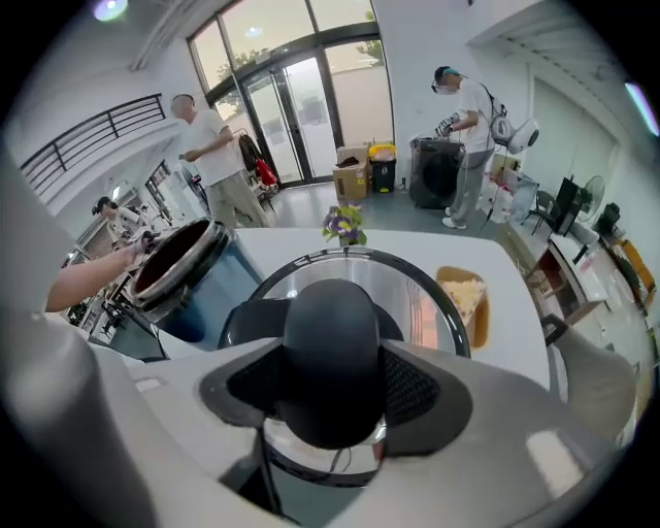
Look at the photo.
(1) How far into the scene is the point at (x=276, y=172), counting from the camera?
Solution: 315.1 cm
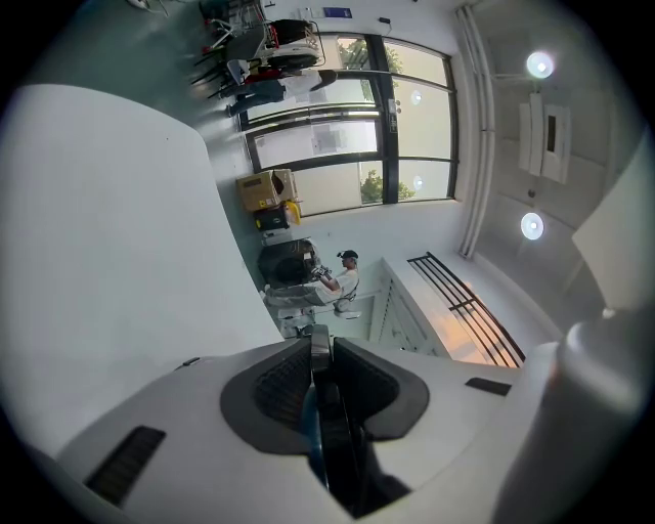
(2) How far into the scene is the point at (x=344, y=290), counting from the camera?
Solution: 200.1 cm
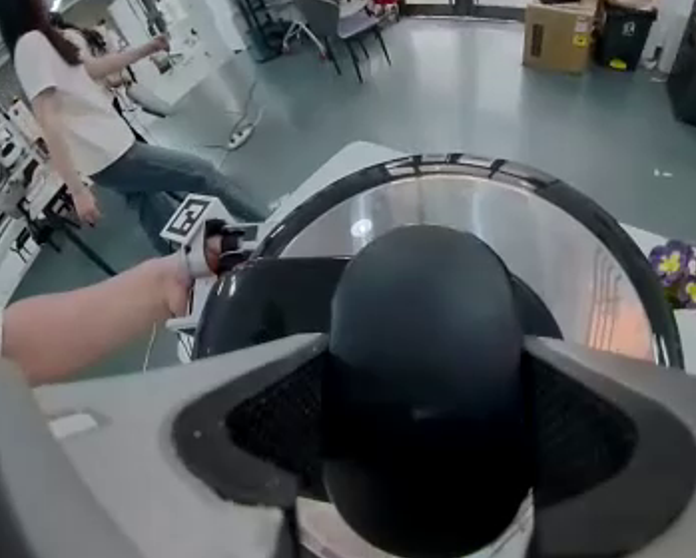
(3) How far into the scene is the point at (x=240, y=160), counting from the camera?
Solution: 223.2 cm
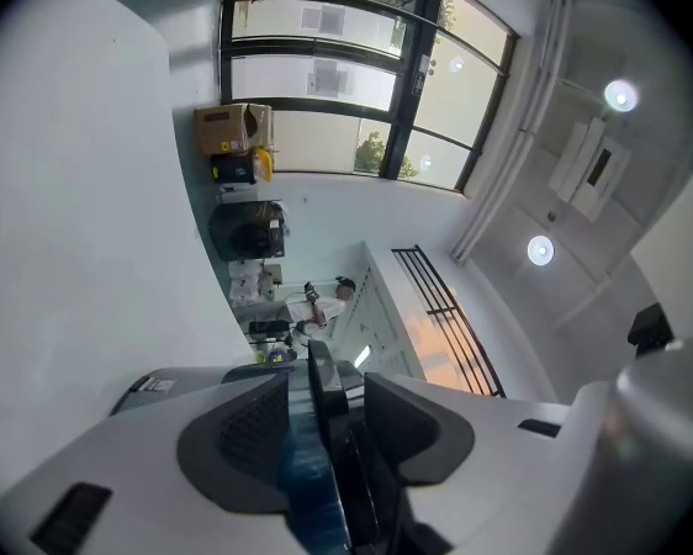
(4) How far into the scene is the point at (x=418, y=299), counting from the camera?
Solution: 283.2 cm
